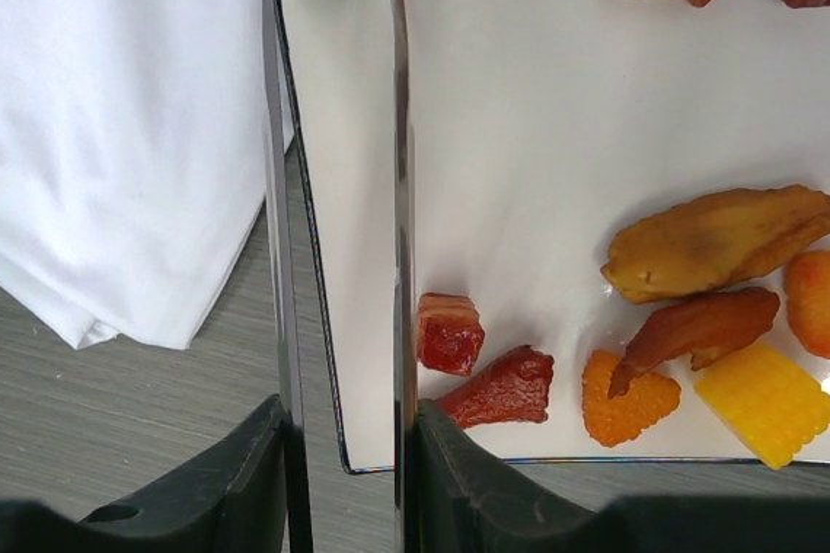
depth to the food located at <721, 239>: 181 millimetres.
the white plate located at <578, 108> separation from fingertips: 126 millimetres.
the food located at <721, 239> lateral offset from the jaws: Right: 118 millimetres.
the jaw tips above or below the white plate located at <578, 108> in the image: Below.
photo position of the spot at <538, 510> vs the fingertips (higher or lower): Lower.
